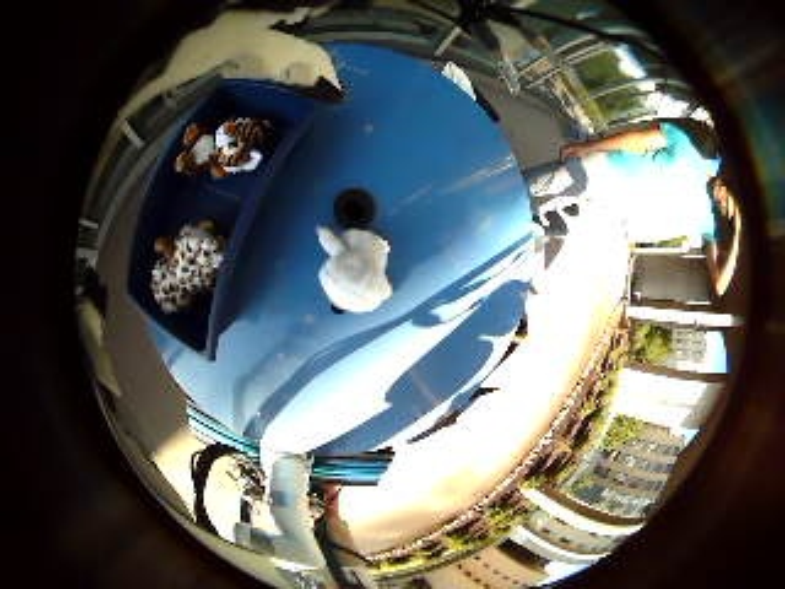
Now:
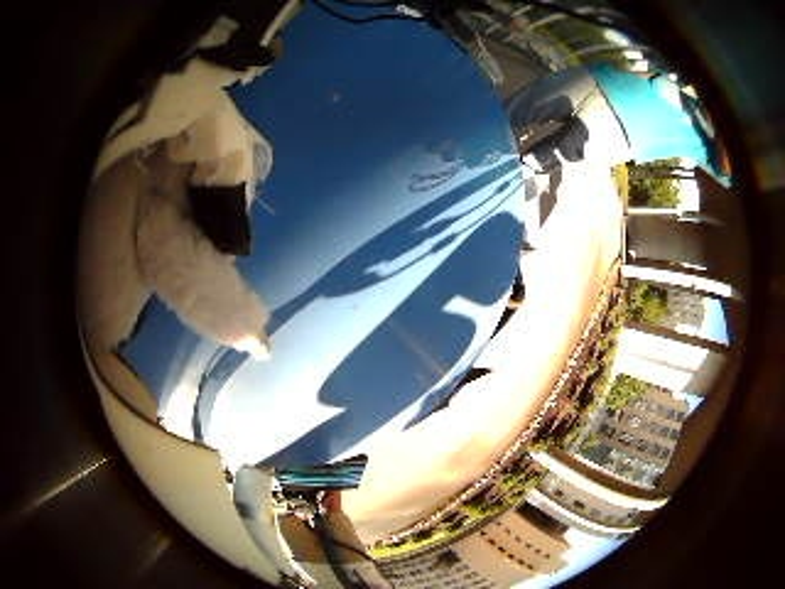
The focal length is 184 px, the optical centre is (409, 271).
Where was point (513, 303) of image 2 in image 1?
[518, 337]
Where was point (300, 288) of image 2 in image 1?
[397, 313]
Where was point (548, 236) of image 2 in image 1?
[551, 278]
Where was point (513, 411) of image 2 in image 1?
[510, 445]
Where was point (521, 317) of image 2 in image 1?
[521, 354]
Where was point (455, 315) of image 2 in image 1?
[481, 339]
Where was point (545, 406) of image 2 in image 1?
[541, 443]
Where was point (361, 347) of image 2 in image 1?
[424, 355]
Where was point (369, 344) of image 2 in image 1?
[429, 354]
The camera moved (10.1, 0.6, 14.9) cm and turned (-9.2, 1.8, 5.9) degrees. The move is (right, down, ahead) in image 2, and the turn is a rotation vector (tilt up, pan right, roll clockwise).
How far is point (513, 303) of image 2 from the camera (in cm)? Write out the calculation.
Same point in image 1: (518, 337)
Lens distortion: too large to triangulate
Depth by eye ≈ 111.1 cm
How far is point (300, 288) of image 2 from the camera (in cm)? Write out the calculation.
Same point in image 1: (397, 313)
Lens distortion: too large to triangulate
Depth by eye ≈ 20.1 cm
